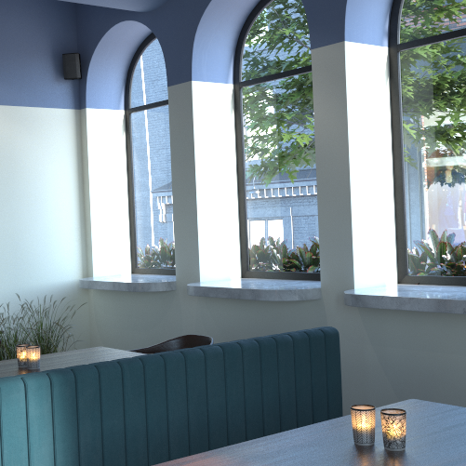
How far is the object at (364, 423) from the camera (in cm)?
268.3
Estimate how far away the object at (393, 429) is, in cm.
260.8
